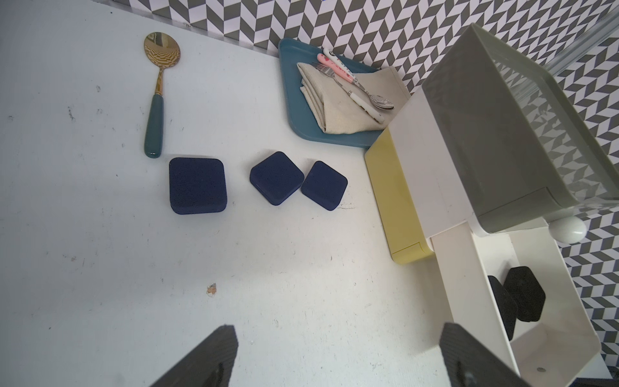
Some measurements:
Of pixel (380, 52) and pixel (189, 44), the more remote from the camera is pixel (380, 52).
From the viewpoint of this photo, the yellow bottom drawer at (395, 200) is 13.0 in away.
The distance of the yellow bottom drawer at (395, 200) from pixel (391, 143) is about 3.3 in.
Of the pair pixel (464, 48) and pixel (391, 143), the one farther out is pixel (391, 143).
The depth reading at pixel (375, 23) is 16.6 in.
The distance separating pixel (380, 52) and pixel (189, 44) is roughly 14.5 in.
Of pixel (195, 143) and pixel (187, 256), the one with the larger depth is pixel (195, 143).
